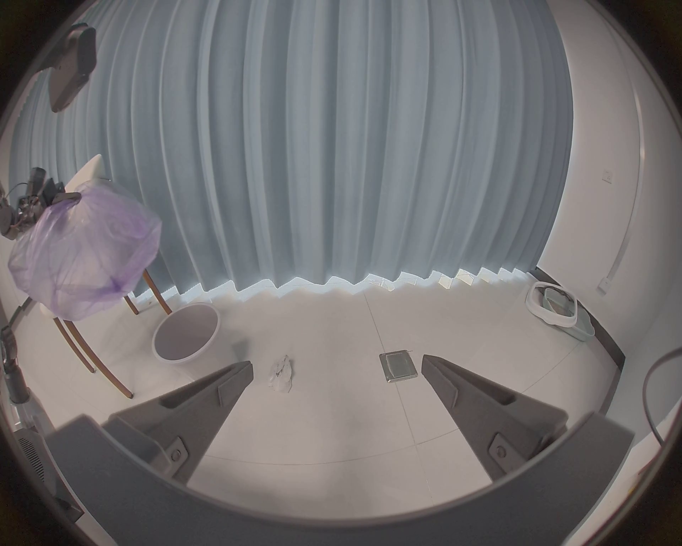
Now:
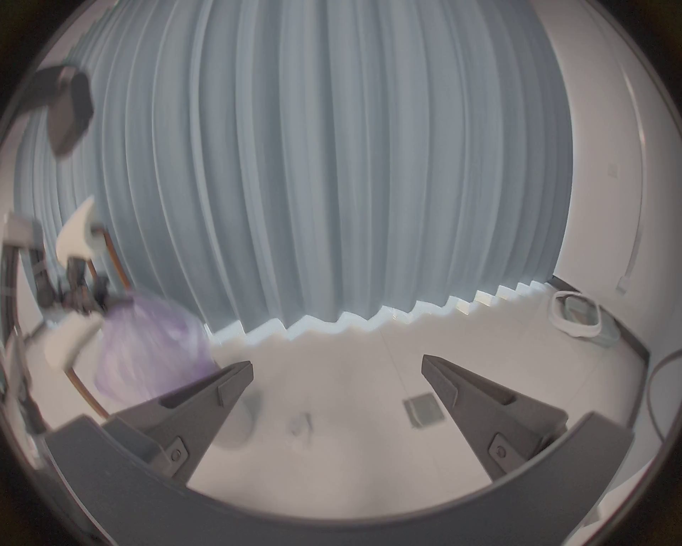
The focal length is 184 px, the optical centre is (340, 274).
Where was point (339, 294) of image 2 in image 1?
[328, 259]
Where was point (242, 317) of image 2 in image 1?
[235, 274]
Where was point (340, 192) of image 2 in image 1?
[337, 159]
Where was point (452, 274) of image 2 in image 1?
[436, 248]
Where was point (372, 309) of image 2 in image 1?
[358, 274]
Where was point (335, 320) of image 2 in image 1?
[323, 283]
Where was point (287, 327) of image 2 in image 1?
[277, 287]
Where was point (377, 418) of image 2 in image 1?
[354, 369]
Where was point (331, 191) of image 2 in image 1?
[328, 157]
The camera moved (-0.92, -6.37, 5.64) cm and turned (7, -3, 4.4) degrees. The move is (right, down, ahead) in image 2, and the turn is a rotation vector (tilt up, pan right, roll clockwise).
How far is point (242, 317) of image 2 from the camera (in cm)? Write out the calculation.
Match in image 1: (235, 274)
Lens distortion: too large to triangulate
Depth ≈ 77.8 cm
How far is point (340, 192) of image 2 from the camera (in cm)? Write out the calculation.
Match in image 1: (337, 159)
Lens distortion: too large to triangulate
Depth ≈ 63.6 cm
